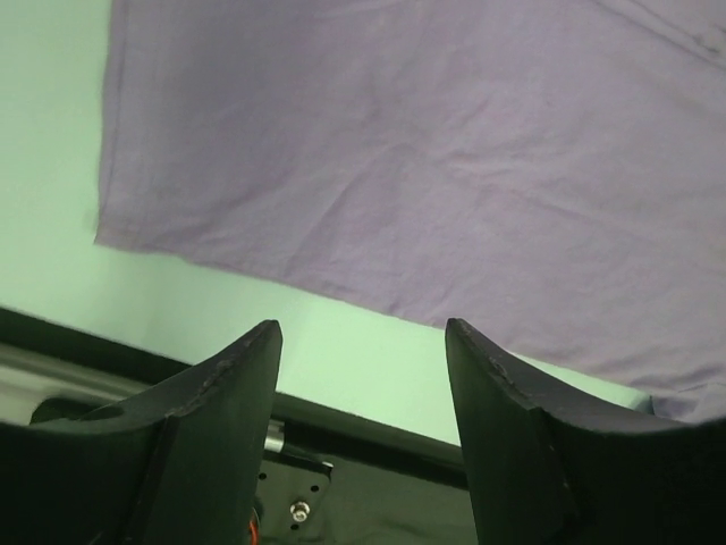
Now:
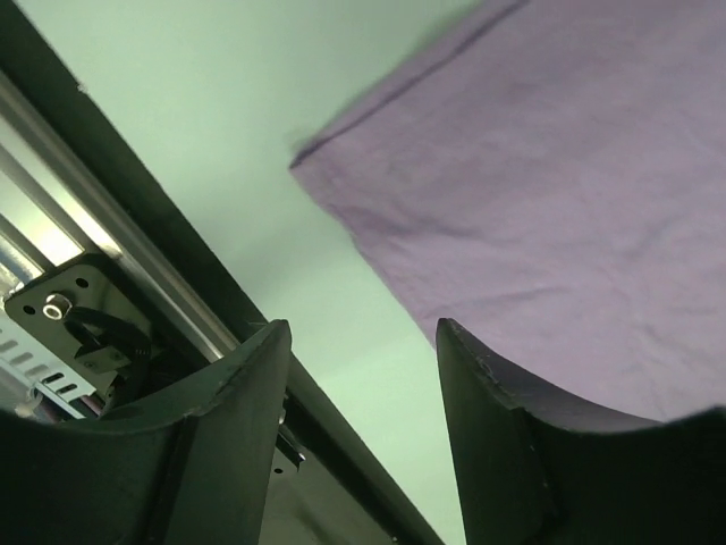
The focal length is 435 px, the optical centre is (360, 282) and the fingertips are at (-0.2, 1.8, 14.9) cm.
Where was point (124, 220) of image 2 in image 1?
[55, 364]
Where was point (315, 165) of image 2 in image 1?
[107, 227]
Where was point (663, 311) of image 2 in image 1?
[448, 133]
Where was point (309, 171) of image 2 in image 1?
[105, 234]
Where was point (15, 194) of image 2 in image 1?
out of view
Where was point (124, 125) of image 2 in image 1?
out of view
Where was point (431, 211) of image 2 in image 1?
[212, 199]
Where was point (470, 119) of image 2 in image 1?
[173, 123]
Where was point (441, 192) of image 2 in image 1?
[204, 181]
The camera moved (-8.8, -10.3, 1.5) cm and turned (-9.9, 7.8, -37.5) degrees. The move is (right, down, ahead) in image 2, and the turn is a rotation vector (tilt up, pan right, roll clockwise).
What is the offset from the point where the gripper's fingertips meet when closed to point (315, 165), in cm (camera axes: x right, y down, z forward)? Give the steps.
In image 1: (107, 227)
Lens distortion: small
With the camera's turn undone = (107, 227) rotated by (9.9, -7.8, 37.5) degrees = (132, -45)
Parallax in y = -45 - 165 = -210 px
Pixels from centre = -45 - 282 = -327 px
Depth = (focal length × move down - pixels from centre × move ahead) / parallax = (435 × (-10.3) - (-327) × 1.5) / (-210) = (-4480.5 - (-490.5)) / (-210) = -3990 / (-210) = 19.0 cm
Right of the camera = (x - centre x) × depth / focal length = (315 - 360) × 19.0 / 435 = -2.0 cm
Down from the camera = (y - centre y) × depth / focal length = (165 - 282) × 19.0 / 435 = -5.1 cm
From the fingertips = (right, down, depth) - fingertips = (-2.0, -5.1, 19.0) - (-0.2, 1.8, 14.9) = (-1.8, -6.9, 4.1) cm
Between the fingers? no
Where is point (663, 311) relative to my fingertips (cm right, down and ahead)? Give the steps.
In image 1: (448, 133)
Lens distortion: small
With the camera's turn undone = (448, 133) rotated by (9.9, -7.8, 37.5) degrees = (493, 126)
Parallax in y = 126 - 311 = -185 px
Pixels from centre = 126 - 282 = -156 px
Depth = (focal length × move down - pixels from centre × move ahead) / parallax = (435 × (-10.3) - (-156) × 1.5) / (-185) = (-4480.5 - (-234)) / (-185) = -4246.5 / (-185) = 23.0 cm
Right of the camera ≈ 16.5 cm
Down from the camera ≈ 1.6 cm
From the fingertips = (right, down, depth) - fingertips = (16.5, 1.6, 23.0) - (-0.2, 1.8, 14.9) = (16.7, -0.2, 8.1) cm
Between the fingers? no
